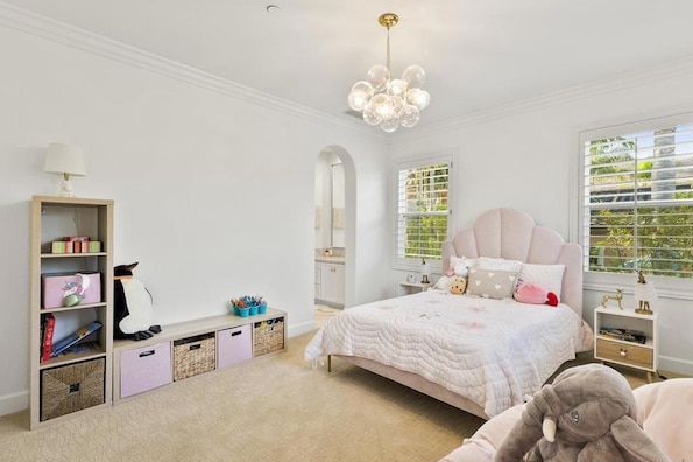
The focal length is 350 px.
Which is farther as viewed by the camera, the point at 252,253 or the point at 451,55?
the point at 252,253

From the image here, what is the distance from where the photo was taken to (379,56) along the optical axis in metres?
3.01

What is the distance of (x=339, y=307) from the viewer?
5.68 metres

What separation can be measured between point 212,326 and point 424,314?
189cm

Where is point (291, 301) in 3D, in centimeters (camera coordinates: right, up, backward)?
(-65, -85, -423)

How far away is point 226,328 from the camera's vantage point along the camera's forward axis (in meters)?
3.26

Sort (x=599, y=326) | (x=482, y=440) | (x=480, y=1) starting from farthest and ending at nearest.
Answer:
(x=599, y=326)
(x=480, y=1)
(x=482, y=440)

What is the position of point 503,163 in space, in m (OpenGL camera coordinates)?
(1.89, 0.80, -4.18)

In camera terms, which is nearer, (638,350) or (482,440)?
(482,440)

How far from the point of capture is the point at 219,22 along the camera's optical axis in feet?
8.52

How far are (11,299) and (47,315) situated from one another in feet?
0.94

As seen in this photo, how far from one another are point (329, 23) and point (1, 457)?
132 inches

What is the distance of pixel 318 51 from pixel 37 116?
2.15 m

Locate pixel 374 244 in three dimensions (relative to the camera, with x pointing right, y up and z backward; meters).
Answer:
(0.42, -0.20, -5.21)

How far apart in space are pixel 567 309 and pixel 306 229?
9.54 ft

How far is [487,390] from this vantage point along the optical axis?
6.58 feet

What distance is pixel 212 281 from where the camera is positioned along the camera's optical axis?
3.55 meters

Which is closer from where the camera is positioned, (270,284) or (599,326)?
(599,326)

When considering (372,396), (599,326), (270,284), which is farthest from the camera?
(270,284)

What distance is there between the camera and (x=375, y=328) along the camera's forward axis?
2.77 meters

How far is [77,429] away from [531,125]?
4.86 metres

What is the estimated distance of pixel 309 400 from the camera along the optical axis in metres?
2.66

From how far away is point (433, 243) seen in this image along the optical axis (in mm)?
4864
